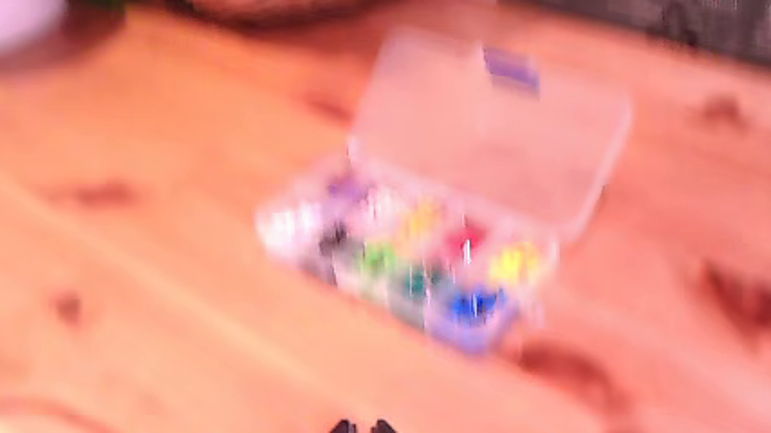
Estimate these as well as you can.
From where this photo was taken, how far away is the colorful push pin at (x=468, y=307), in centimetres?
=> 32.2 cm.
